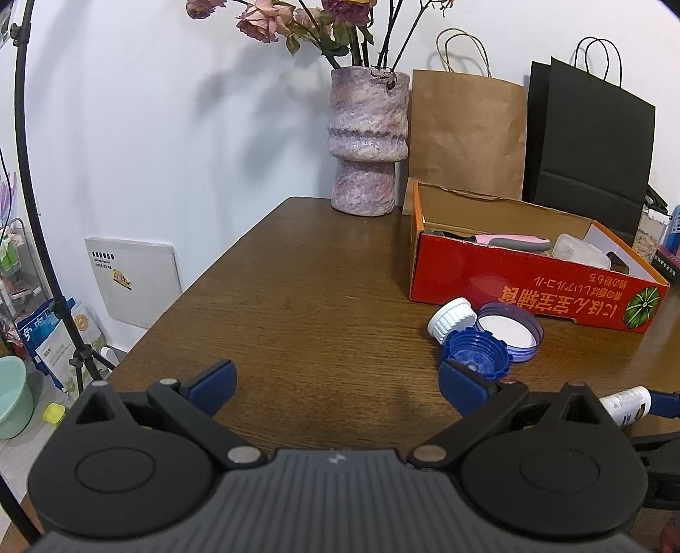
Given the purple vase near <367, 140> and the point at <387, 317>, return the one closer to the camera.
The point at <387, 317>
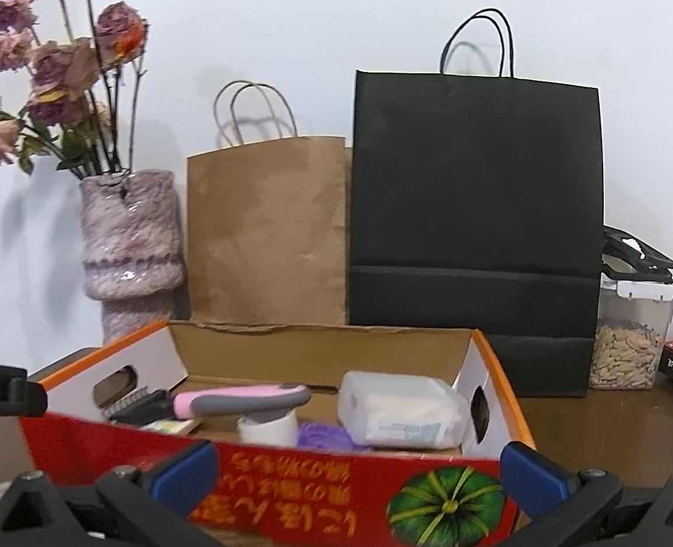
Given the pink-handled pet brush near <238, 401> and the seed jar near <630, 341>, return the one closer to the camera.
The pink-handled pet brush
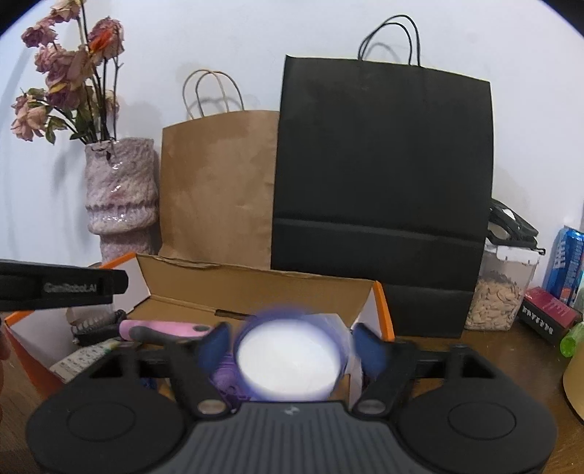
Given the blurred purple-rimmed lid near <288, 359> and the point at <250, 213>, return the one closer to the camera.
The blurred purple-rimmed lid near <288, 359>
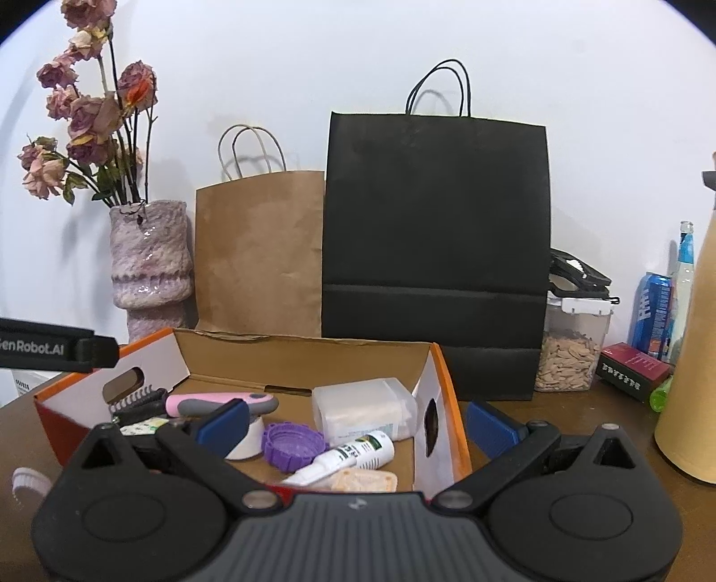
Given the point at <370, 480> and the point at <249, 221>, return the one closer to the camera.
The point at <370, 480>
